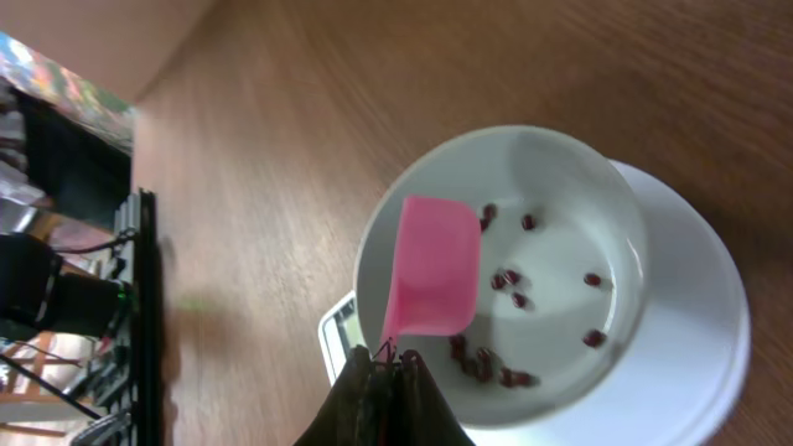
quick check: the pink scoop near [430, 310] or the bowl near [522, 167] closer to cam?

the pink scoop

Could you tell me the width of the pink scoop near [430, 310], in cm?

2.9 centimeters

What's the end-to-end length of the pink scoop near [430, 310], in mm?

48 millimeters

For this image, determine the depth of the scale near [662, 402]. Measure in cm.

14.6 centimeters

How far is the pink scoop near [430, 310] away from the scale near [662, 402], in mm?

95 millimeters

